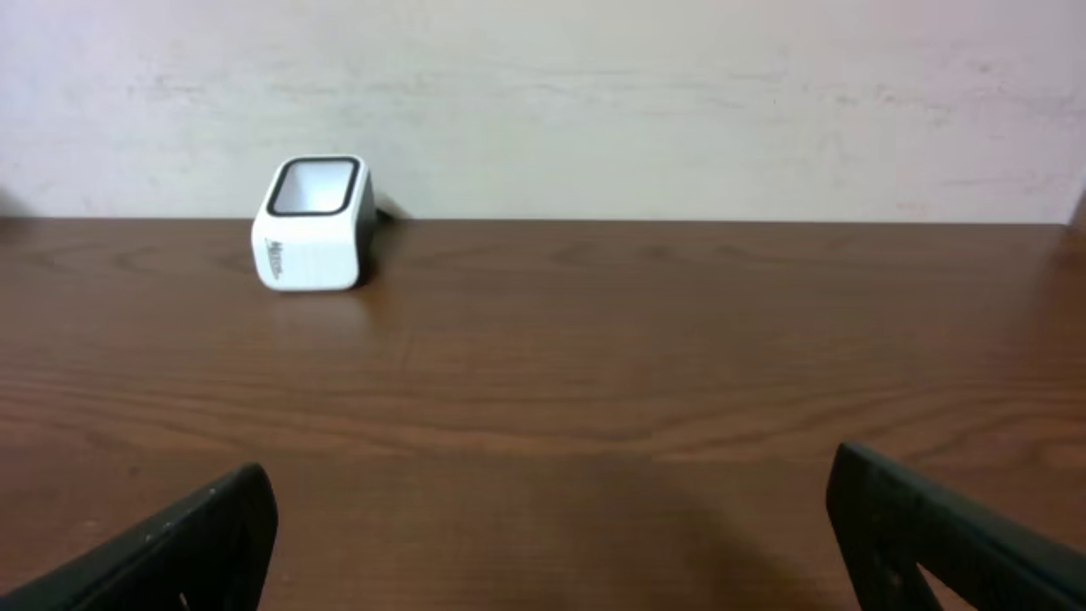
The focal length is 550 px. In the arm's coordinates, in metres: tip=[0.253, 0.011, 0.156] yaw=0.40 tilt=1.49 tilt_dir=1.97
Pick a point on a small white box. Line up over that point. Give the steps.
Small white box: pixel (314, 221)
Where the gripper would land: below the image
Error right in the image: about -0.189 m
Error up in the image: about 0.365 m
Image right, in the arm's axes = (cos(yaw), sin(yaw)) = (cos(0.40), sin(0.40)) = (0.921, 0.389)
Image up, in the arm's axes = (-sin(yaw), cos(yaw)) = (-0.389, 0.921)
Move = error right * image right + error up * image up = -0.189 * (0.921, 0.389) + 0.365 * (-0.389, 0.921) = (-0.316, 0.263) m
Target = tip + move = (0.253, 0.011) + (-0.316, 0.263) = (-0.063, 0.274) m
Length of the move = sqrt((-0.316)^2 + 0.263^2) = 0.411 m
Lined up before moving (within 0.02 m)? 0.411 >= 0.02, so no
